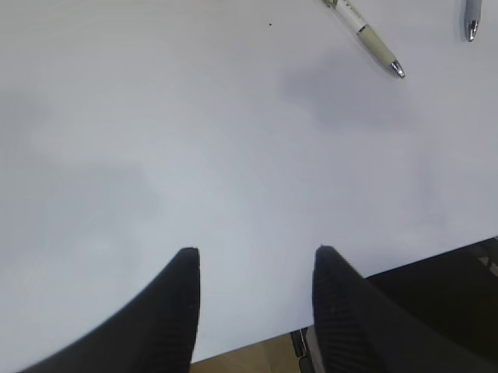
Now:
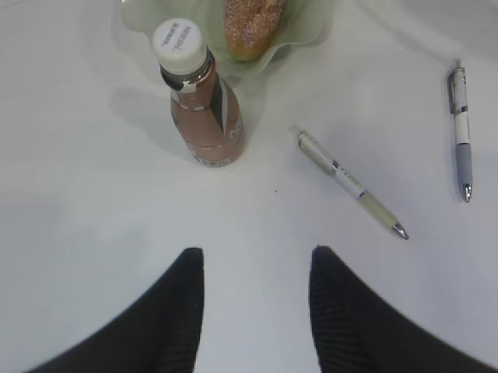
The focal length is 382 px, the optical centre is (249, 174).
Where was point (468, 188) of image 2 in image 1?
[473, 27]
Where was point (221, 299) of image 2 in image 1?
[209, 133]
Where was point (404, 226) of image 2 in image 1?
[401, 64]
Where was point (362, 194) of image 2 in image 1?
[362, 29]
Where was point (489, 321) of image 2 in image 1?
[470, 158]
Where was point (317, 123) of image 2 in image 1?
out of view
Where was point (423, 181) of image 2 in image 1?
[428, 17]
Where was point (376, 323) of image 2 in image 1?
on the gripper
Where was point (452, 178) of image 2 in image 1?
[459, 15]
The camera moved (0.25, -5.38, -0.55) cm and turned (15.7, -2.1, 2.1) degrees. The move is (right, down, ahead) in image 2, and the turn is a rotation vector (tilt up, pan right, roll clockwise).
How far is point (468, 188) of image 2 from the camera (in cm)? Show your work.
Same point in image 1: (473, 27)
Lens distortion: small
Corrected for the turn = (473, 27) rotated by (-15.7, 2.1, -2.1) degrees = (473, 129)
Parallax in y = 129 - 188 = -59 px
Pixels from centre = 129 - 174 = -45 px
Depth = (focal length · move down - pixels from centre · move ahead) / parallax = (382 · (-5.38) - (-45) · (-0.55)) / (-59) = (-2055.16 - 24.75) / (-59) = -2079.91 / (-59) = 35.3 cm
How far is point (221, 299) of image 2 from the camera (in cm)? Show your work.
Same point in image 1: (209, 133)
Lens distortion: small
Corrected for the turn = (209, 133) rotated by (-15.7, 2.1, -2.1) degrees = (223, 240)
Parallax in y = 240 - 299 = -59 px
Pixels from centre = 240 - 174 = 66 px
Depth = (focal length · move down - pixels from centre · move ahead) / parallax = (382 · (-5.38) - 66 · (-0.55)) / (-59) = (-2055.16 - (-36.3)) / (-59) = -2018.86 / (-59) = 34.2 cm
